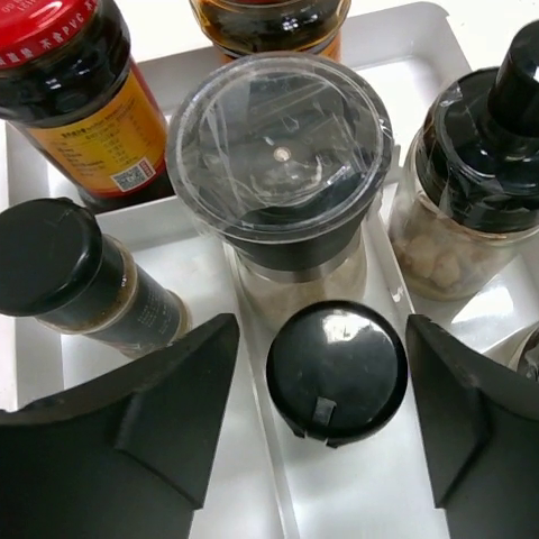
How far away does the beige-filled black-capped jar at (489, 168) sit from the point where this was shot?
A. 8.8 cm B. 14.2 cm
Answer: B. 14.2 cm
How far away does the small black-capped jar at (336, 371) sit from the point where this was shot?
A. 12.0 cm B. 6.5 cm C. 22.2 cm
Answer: A. 12.0 cm
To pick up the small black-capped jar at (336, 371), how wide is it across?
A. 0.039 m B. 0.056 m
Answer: A. 0.039 m
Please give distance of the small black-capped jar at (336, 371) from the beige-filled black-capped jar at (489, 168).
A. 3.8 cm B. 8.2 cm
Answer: B. 8.2 cm
